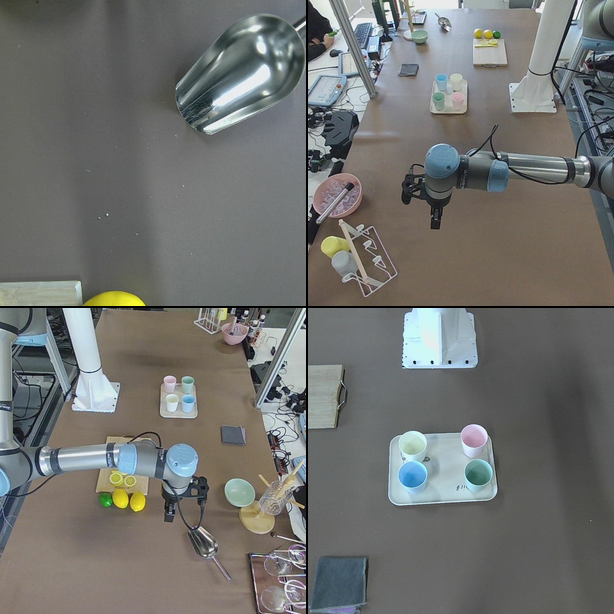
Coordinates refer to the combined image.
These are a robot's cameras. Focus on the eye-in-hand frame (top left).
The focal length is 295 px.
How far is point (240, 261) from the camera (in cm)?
37.2
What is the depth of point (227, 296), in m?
0.376
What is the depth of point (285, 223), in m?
0.367
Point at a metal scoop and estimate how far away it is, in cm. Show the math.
Pixel: (243, 73)
Edge pixels: (233, 25), (295, 87)
Apparent span = √((295 − 233)² + (87 − 25)²) = 88 px
True span ≈ 9.8 cm
Distance = focal length × true span / apparent span = 295 × 9.8 / 88 = 32.9 cm
